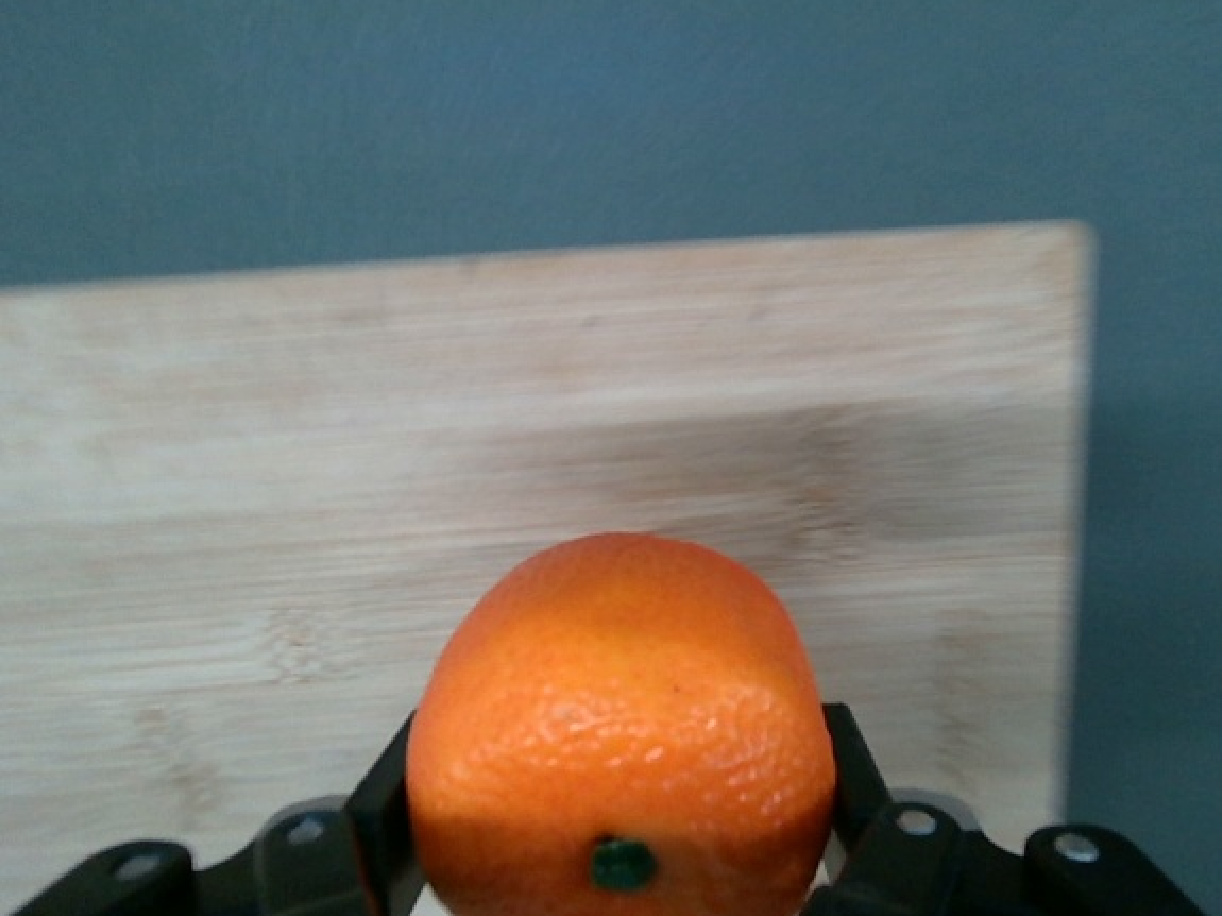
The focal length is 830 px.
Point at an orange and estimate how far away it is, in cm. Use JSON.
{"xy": [621, 774], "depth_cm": 11.0}
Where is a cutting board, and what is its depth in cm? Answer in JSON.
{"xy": [270, 475], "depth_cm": 17.6}
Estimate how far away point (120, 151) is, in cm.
17.1
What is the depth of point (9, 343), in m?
0.168
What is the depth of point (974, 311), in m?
0.172
